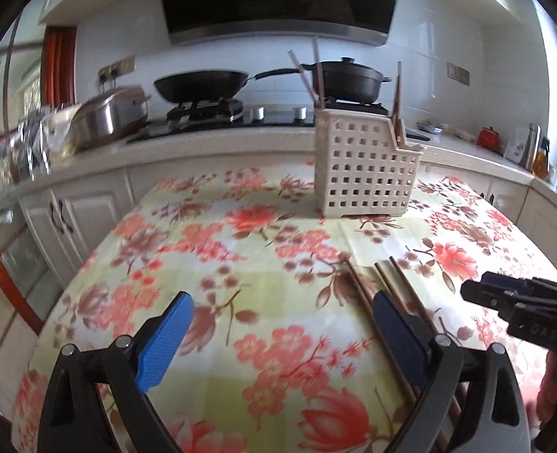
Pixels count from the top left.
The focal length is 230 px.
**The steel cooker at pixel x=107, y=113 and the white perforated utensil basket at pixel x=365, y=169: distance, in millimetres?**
847 mm

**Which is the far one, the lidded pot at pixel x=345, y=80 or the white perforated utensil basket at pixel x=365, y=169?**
The lidded pot

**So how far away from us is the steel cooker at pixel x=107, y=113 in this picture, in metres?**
0.566 m

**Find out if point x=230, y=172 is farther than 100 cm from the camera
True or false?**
False

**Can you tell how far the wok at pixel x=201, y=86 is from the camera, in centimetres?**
51.7 cm

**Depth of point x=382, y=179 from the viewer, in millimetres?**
290 mm

